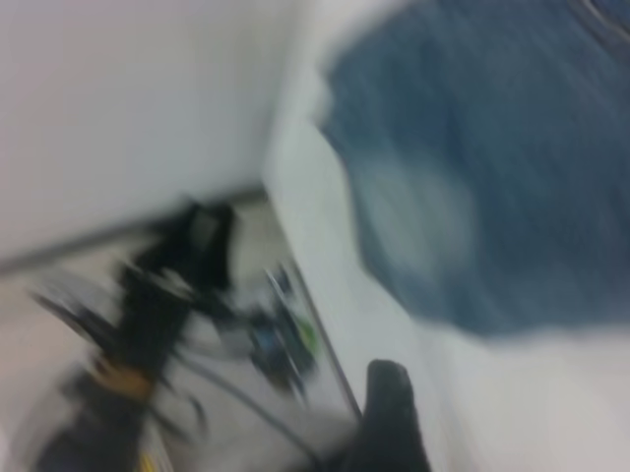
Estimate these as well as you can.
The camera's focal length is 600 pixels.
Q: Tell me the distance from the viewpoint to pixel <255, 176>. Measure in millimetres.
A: About 1077 millimetres
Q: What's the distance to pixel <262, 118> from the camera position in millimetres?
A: About 860 millimetres
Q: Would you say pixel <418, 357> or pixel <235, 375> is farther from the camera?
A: Pixel <235, 375>
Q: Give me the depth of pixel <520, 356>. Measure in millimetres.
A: About 421 millimetres
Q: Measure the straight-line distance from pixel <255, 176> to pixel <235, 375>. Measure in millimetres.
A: About 2296 millimetres
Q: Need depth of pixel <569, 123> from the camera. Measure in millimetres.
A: About 285 millimetres
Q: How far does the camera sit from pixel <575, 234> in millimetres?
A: About 306 millimetres
